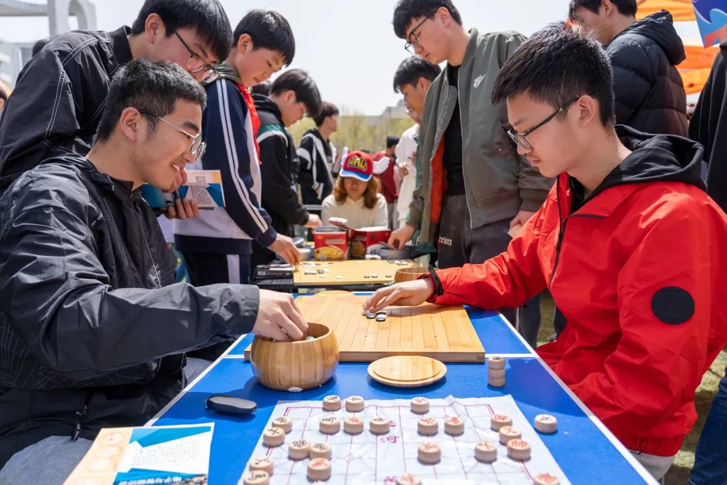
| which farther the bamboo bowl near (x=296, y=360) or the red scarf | The red scarf |
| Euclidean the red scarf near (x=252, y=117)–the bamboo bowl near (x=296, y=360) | 146 cm |
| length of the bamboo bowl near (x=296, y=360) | 15 cm |
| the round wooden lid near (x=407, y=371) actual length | 14 cm |
